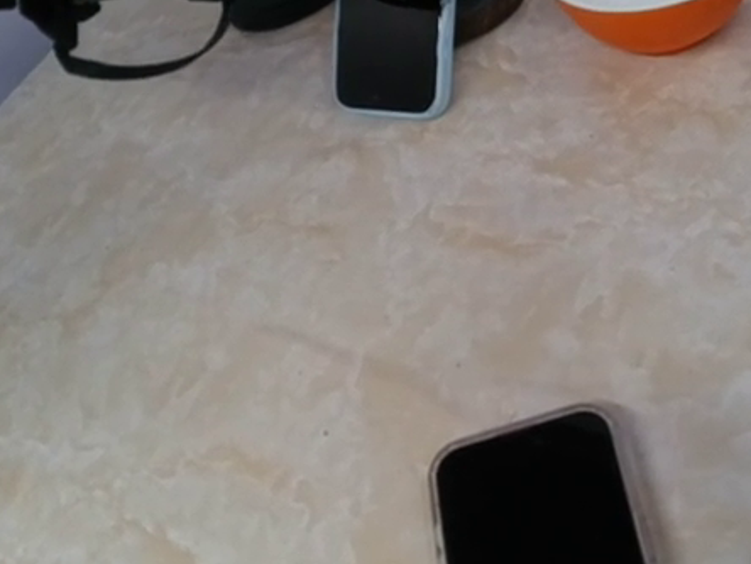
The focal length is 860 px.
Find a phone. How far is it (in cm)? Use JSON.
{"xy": [540, 542], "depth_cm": 29.5}
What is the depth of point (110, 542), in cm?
35.9
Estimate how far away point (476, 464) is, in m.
0.323
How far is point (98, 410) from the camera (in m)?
0.413
